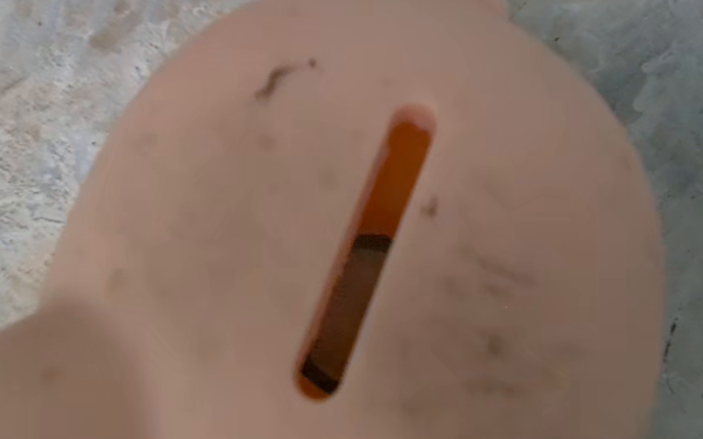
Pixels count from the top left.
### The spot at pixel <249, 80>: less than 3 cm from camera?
no

